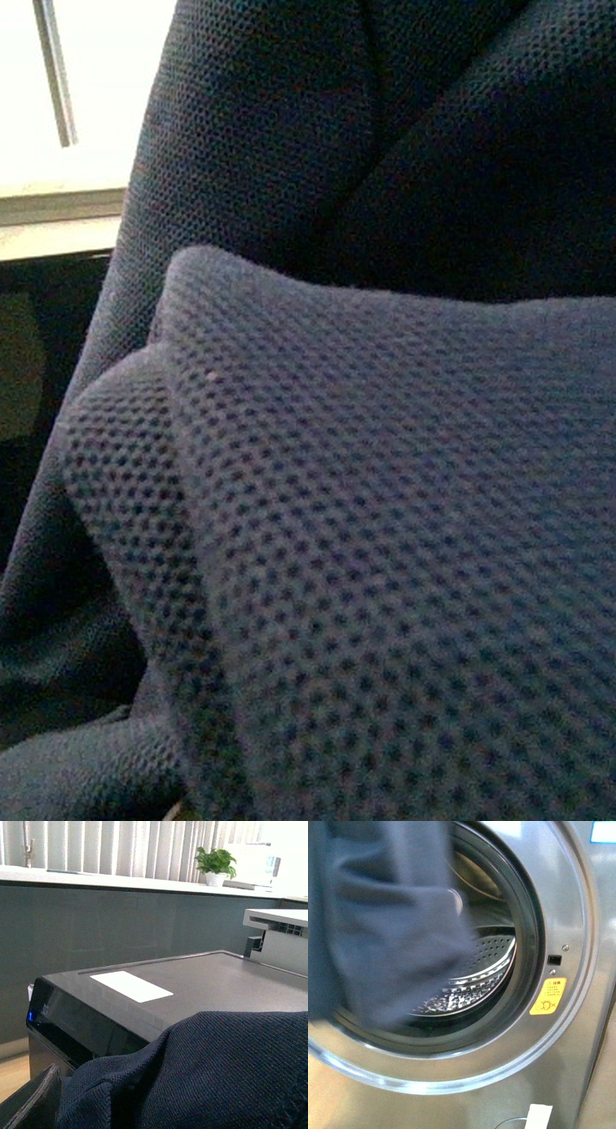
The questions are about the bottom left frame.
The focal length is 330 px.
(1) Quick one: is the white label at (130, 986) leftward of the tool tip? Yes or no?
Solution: yes
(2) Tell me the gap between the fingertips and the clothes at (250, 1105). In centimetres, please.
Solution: 3.4
